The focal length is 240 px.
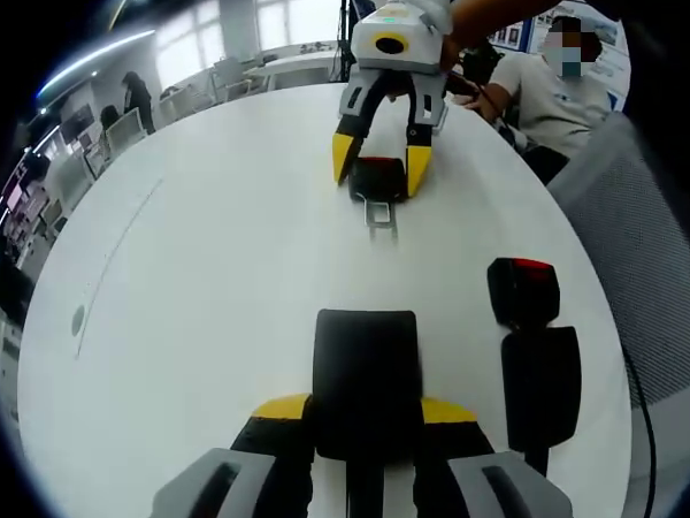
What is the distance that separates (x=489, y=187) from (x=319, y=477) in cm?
30.3

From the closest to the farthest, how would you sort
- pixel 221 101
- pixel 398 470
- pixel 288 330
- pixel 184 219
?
pixel 398 470, pixel 288 330, pixel 184 219, pixel 221 101

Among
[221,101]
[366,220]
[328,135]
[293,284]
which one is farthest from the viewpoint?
[221,101]

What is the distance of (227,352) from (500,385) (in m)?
0.18

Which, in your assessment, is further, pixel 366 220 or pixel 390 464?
pixel 366 220

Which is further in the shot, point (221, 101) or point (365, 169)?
point (221, 101)

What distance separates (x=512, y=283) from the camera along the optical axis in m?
0.13

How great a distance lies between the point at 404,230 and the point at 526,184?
0.673ft

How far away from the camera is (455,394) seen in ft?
0.38

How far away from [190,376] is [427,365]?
15.9cm

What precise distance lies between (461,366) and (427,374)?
2.3 centimetres

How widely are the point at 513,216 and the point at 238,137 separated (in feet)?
1.36

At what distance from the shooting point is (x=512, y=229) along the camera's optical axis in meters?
0.19

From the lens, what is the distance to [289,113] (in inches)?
15.79

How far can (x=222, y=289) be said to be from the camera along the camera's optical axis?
171mm

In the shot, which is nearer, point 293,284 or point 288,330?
point 288,330

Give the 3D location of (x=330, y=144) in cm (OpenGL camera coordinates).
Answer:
(-2.0, 15.1, -29.5)

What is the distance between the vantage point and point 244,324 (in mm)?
153

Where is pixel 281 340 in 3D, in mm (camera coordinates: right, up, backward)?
(-41, -51, -145)

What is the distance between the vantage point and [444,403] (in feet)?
0.28

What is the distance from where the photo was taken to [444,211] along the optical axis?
0.21 metres

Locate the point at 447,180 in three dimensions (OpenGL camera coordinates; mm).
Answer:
(110, 88, -238)

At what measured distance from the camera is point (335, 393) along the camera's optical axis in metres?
0.10
